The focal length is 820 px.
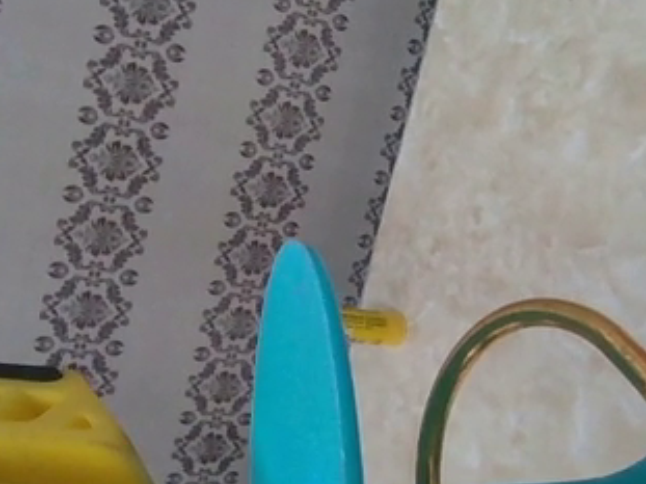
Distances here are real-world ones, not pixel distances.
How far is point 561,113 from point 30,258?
394 millimetres

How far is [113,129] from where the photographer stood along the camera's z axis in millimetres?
622

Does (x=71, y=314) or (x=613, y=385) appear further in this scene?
(x=71, y=314)

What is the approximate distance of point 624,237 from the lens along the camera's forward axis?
466mm

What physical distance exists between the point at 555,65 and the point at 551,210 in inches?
3.77

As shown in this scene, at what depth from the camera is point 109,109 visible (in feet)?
2.02

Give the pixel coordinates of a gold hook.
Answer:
(541, 312)

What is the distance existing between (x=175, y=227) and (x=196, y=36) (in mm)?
151

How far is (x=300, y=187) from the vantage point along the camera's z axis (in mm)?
712

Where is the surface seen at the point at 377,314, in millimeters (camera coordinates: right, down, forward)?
(41, 55, 617)

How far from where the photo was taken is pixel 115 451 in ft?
0.44

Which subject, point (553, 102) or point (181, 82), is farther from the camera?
point (181, 82)

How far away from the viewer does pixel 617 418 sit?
17.77 inches

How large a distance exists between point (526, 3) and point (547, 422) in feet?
0.92

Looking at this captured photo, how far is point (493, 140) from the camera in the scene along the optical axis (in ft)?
1.87

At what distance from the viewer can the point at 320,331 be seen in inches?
3.69

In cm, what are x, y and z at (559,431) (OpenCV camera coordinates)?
(14.3, 11.4, 48.5)

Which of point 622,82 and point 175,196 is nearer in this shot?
point 622,82
